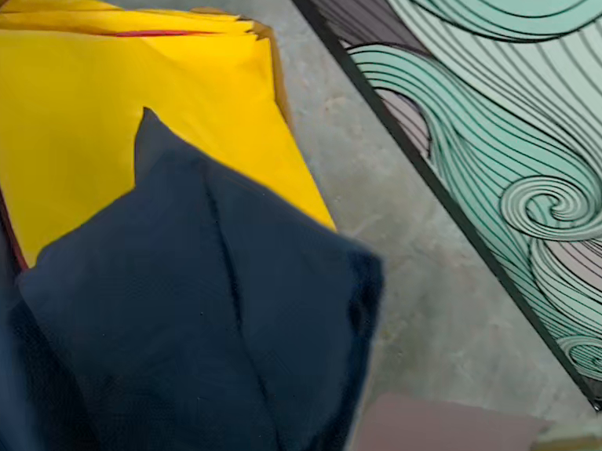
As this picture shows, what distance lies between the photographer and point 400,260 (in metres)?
0.558

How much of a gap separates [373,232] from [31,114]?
1.102 feet

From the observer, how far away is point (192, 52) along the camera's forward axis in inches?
14.49

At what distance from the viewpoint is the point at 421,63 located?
1.766ft

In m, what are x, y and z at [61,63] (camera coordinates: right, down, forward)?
(-0.137, -0.085, 0.303)

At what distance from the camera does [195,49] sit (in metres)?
0.368

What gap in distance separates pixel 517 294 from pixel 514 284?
1.01 inches

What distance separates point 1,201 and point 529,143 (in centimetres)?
49.9

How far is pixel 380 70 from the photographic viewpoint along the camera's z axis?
0.561 m

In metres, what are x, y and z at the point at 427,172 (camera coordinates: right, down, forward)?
(0.145, -0.054, 0.619)

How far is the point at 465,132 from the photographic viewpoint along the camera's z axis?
0.586 metres

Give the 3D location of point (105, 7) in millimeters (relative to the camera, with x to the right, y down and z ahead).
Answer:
(-121, -124, 330)

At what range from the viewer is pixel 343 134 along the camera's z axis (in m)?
0.513

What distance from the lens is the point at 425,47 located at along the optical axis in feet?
1.714

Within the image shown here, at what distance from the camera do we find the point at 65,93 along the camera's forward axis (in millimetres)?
302
